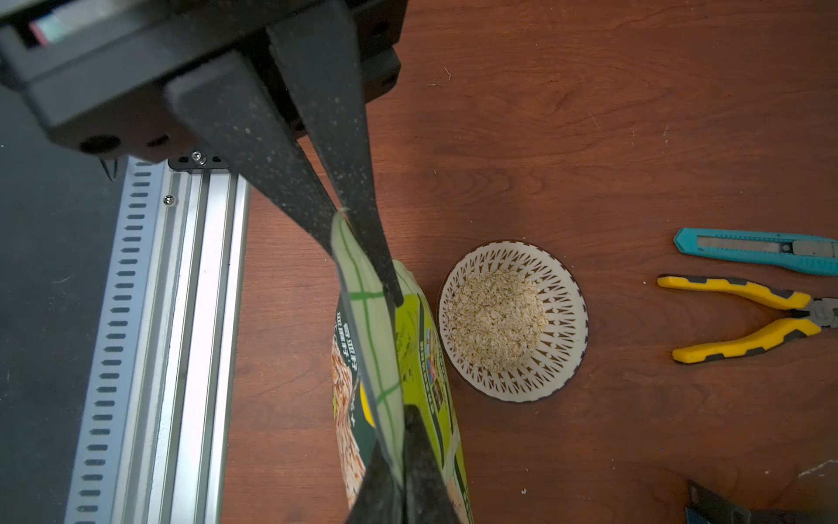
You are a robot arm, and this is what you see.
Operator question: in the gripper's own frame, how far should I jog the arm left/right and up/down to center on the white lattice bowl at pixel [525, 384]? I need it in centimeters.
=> 9.5 cm to the right / 10.1 cm down
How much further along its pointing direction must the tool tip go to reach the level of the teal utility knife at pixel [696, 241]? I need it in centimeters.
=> roughly 20.4 cm
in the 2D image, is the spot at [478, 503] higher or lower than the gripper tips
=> lower
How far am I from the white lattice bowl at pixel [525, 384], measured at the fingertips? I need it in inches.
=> roughly 6.8 in
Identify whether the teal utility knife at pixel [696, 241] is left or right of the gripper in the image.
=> right
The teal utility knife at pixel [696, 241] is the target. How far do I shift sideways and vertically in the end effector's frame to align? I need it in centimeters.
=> 28.5 cm to the right / 2.7 cm down
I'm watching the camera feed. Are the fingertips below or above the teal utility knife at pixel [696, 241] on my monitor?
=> below
